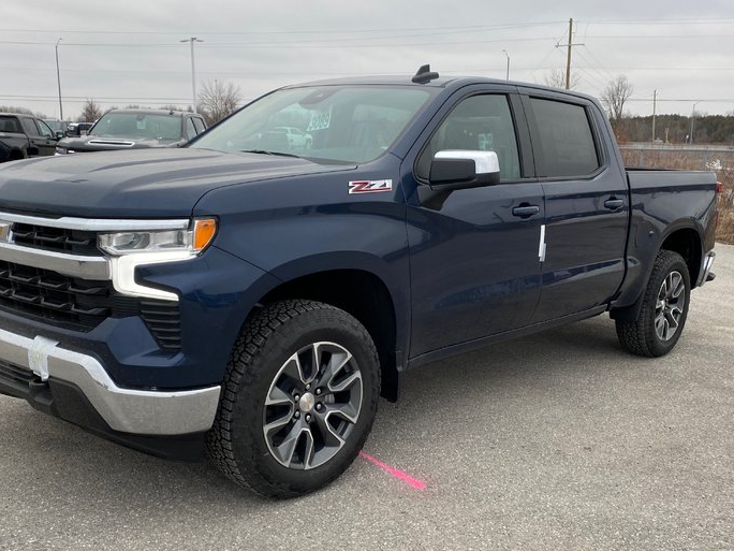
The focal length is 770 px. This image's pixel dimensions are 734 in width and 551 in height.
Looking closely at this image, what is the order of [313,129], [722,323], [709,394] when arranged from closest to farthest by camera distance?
[313,129], [709,394], [722,323]

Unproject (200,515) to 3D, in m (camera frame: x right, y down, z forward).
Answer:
(-0.70, 1.00, 3.19)

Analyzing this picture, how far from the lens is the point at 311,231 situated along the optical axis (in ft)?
10.5

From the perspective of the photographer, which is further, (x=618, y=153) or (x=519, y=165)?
(x=618, y=153)

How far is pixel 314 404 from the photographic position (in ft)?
10.9

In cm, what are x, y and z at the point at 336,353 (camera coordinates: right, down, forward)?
(-13, 34, 335)

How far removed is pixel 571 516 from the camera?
3276 millimetres

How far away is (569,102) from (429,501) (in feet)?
9.45

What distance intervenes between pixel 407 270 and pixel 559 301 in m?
1.45

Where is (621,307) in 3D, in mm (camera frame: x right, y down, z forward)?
(1838, 232, 5502)

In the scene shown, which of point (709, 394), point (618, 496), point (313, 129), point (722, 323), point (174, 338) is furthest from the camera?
point (722, 323)

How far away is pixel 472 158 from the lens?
354cm

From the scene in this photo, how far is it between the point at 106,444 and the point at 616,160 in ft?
11.9

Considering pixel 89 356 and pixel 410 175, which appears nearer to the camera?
pixel 89 356

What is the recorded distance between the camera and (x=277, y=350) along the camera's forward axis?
10.1ft

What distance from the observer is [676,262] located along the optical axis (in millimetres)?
5667

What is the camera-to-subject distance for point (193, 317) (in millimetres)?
2846

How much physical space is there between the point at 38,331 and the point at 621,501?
8.56ft

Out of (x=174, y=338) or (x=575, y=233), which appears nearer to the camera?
(x=174, y=338)

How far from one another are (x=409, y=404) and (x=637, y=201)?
6.96 feet

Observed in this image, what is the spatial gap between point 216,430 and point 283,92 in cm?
251

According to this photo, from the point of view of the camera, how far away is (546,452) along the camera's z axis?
12.9 feet

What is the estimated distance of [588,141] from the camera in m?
5.06
